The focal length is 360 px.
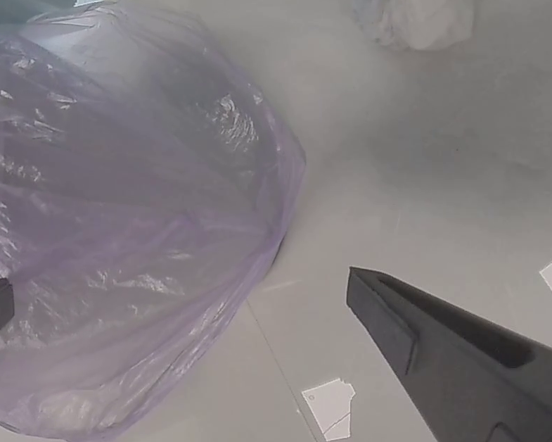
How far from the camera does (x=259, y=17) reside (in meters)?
0.314

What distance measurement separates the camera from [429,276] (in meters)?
0.254

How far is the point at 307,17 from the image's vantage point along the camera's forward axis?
0.938 ft

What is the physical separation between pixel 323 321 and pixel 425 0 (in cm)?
24.0

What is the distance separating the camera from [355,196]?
28.1 centimetres

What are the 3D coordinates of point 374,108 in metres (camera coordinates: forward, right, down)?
(0.265, 0.075, -0.079)

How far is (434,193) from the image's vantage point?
0.248 meters

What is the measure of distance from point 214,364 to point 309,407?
0.360 ft

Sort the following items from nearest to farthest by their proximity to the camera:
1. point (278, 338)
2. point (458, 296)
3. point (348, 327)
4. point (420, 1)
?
point (420, 1) → point (458, 296) → point (348, 327) → point (278, 338)

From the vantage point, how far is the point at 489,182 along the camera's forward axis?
0.227 metres

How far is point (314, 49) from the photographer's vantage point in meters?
0.287

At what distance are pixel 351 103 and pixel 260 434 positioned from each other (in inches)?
11.96

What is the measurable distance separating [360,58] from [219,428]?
1.226ft

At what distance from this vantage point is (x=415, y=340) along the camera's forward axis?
0.083m

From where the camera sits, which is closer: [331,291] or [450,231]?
[450,231]

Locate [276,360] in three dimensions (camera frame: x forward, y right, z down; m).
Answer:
(0.330, 0.003, 0.122)

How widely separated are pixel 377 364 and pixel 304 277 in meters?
0.087

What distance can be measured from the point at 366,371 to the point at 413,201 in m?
0.129

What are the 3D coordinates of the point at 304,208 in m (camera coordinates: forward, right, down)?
(0.307, 0.023, -0.010)

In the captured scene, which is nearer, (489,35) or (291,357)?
(489,35)

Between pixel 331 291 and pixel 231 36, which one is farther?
pixel 231 36

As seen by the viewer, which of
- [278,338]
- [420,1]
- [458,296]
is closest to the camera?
[420,1]

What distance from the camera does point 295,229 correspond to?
1.025 ft
